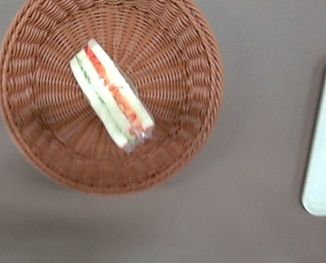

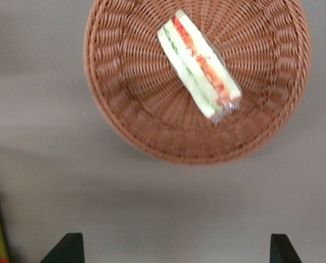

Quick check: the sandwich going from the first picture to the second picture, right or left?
right

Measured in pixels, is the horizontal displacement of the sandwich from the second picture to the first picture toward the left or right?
left

